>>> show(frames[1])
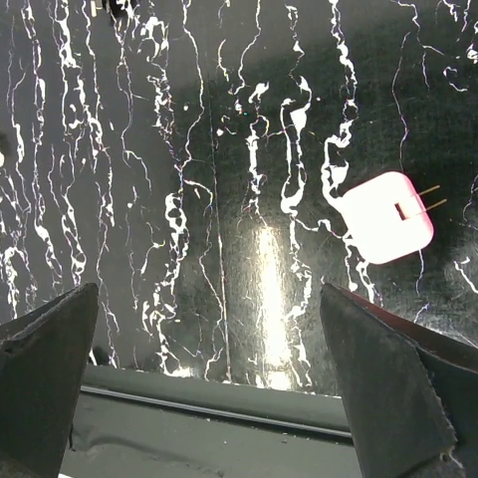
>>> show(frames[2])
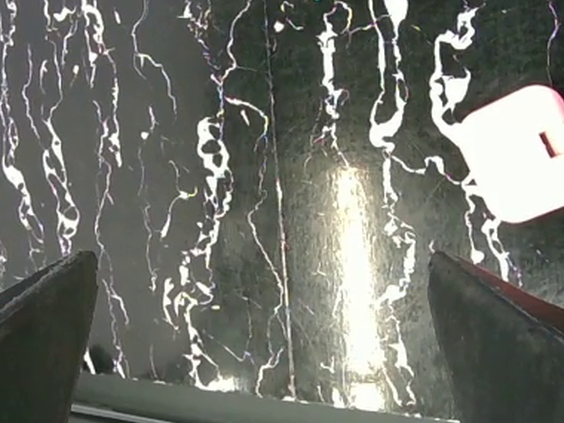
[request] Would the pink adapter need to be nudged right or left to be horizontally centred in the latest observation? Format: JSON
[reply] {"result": "left"}
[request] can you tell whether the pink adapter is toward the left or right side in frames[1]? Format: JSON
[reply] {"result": "right"}
